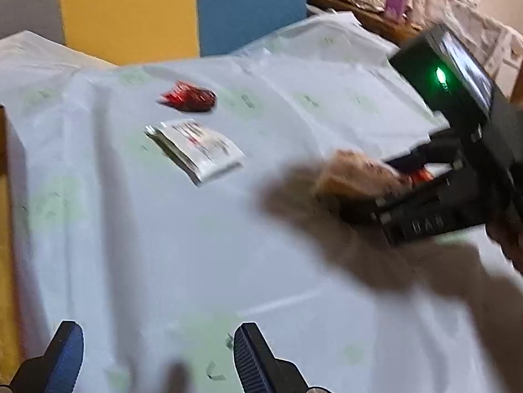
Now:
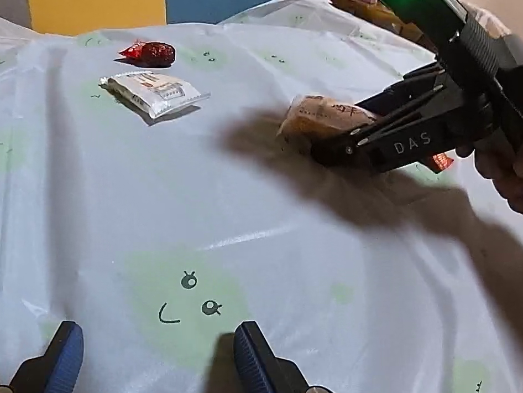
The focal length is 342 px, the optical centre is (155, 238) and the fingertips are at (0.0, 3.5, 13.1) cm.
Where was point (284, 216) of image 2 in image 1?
[313, 281]
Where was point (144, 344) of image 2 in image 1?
out of view
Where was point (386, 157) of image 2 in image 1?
[405, 235]
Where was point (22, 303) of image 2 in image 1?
[92, 356]
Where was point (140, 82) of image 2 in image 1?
[186, 137]
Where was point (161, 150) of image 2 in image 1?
[207, 211]
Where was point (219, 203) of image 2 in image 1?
[258, 269]
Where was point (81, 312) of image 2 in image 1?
[143, 366]
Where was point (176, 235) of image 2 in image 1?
[222, 299]
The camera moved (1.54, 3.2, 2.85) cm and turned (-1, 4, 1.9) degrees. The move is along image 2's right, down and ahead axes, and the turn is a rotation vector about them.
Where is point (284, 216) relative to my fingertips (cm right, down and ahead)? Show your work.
Match in image 1: (313, 281)
Lens distortion: too large to triangulate
Estimated depth ≈ 17.2 cm
Right of the camera ≈ 6.8 cm
Down from the camera ≈ -1.2 cm
From the fingertips = (right, down, depth) − fingertips = (6.8, -1.2, 17.2) − (0.0, 3.5, 13.1) = (6.8, -4.7, 4.1) cm
Between the fingers? no
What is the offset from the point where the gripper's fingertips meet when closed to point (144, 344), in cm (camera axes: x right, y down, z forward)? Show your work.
Match in image 1: out of view, so can't triangulate
Estimated depth ≈ 12.9 cm
Right of the camera = (x − centre x) × depth ÷ focal length = (144 − 155) × 12.9 ÷ 342 = -0.4 cm
Down from the camera = (y − centre y) × depth ÷ focal length = (344 − 238) × 12.9 ÷ 342 = 4.0 cm
From the fingertips = (right, down, depth) − fingertips = (-0.4, 4.0, 12.9) − (0.0, 3.5, 13.1) = (-0.4, 0.5, -0.2) cm
Between the fingers? yes
